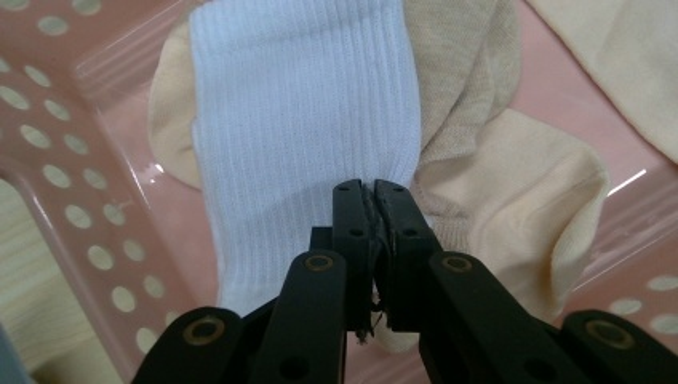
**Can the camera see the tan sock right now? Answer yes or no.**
yes

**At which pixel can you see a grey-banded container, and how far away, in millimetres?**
I can't find the grey-banded container in this picture.

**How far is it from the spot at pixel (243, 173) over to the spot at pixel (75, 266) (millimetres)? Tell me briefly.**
My estimate is 55 millimetres.

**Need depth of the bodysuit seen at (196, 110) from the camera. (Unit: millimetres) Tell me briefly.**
I can't spot any bodysuit.

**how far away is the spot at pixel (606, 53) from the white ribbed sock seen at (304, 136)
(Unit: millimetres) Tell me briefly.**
It comes to 127 millimetres.

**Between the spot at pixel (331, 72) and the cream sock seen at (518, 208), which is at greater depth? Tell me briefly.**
That would be the cream sock seen at (518, 208).

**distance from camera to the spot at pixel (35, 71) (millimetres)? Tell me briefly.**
130 millimetres from the camera.

